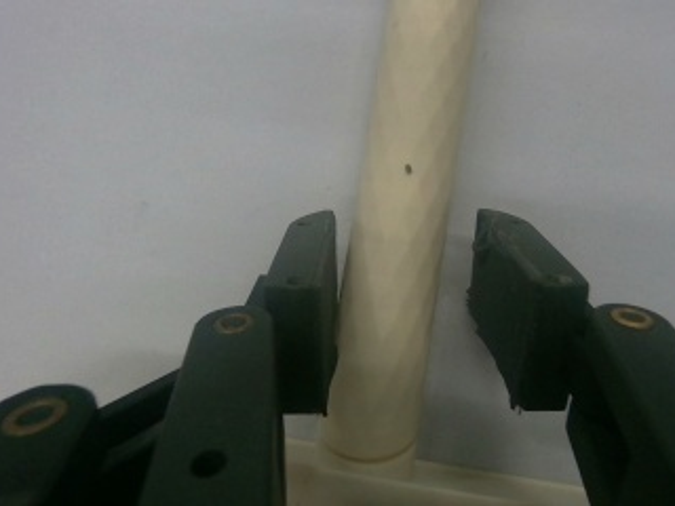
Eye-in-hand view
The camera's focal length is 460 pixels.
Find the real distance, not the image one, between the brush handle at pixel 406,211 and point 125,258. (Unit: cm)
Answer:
7.6
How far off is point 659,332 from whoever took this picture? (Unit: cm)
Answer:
6.3
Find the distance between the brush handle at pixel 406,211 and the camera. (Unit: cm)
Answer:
8.9
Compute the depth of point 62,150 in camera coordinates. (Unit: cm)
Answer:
13.3
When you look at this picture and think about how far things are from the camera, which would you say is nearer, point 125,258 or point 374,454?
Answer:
point 374,454
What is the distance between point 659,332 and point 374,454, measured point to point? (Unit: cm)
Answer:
4.9
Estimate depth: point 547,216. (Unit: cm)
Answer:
11.0
